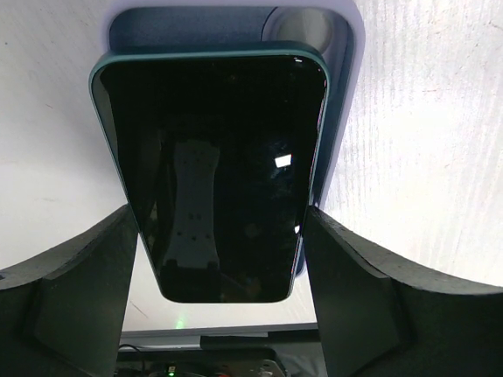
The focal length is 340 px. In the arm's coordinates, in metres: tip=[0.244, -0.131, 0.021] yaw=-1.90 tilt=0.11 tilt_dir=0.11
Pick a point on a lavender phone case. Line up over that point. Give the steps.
Lavender phone case: at (338, 88)
Spot straight below the gripper: (214, 214)
Error right in the picture ≈ 0.041 m
Error up in the picture ≈ 0.059 m
Picture right, in the arm's axes = (cos(yaw), sin(yaw)) = (cos(-1.90), sin(-1.90)) = (-0.323, -0.946)
Picture up, in the arm's axes = (-sin(yaw), cos(yaw)) = (0.946, -0.323)
Move = error right * picture right + error up * picture up = 0.041 * (-0.323, -0.946) + 0.059 * (0.946, -0.323) = (0.043, -0.058) m
New position = tip + move = (0.244, -0.131) + (0.043, -0.058) = (0.287, -0.189) m
Length of the move = sqrt(0.043^2 + (-0.058)^2) = 0.072 m
Lined up already (within 0.02 m)? 0.072 >= 0.02, so no
